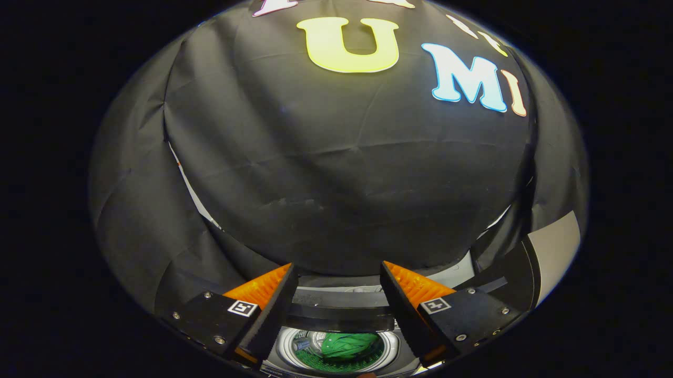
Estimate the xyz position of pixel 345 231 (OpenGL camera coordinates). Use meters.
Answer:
(0.014, -0.169, -0.705)

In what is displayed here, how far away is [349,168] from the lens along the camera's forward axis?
54.8cm

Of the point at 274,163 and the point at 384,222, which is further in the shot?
the point at 384,222

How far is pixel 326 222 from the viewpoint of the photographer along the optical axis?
26.11 inches

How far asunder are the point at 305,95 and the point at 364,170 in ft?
1.077

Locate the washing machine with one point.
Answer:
[342,349]

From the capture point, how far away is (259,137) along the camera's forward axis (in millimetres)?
435

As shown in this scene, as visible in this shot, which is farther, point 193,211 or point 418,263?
point 418,263

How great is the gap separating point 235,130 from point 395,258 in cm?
98.5

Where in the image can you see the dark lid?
(339,307)

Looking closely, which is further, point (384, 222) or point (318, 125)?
point (384, 222)

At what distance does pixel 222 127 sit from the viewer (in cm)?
37.5

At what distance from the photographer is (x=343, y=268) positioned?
0.873 m

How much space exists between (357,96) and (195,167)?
0.561 meters

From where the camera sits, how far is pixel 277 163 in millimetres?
496

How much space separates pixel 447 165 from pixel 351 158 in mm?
373

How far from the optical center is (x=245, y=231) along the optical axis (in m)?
0.612

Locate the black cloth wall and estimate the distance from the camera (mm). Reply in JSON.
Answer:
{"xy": [336, 173], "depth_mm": 553}

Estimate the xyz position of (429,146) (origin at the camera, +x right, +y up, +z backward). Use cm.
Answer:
(30.4, 19.9, -52.2)

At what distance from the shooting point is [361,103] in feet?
1.426
